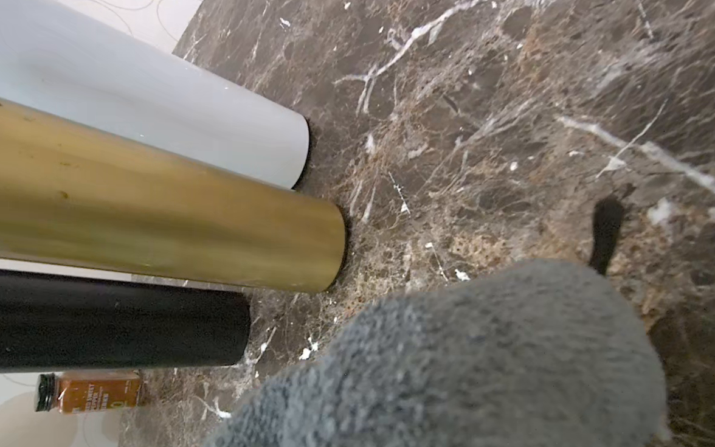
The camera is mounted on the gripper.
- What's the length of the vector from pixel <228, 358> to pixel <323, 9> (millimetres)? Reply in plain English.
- Measured in 3D, the distance from pixel <228, 358> to pixel <323, 9> is 290 millimeters.
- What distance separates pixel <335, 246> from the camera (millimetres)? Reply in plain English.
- The distance between the lens and pixel <335, 246> is 275 millimeters.
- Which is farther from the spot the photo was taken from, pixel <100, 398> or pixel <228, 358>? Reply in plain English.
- Between pixel <100, 398> and pixel <228, 358>, the one lying at greater depth is pixel <100, 398>.
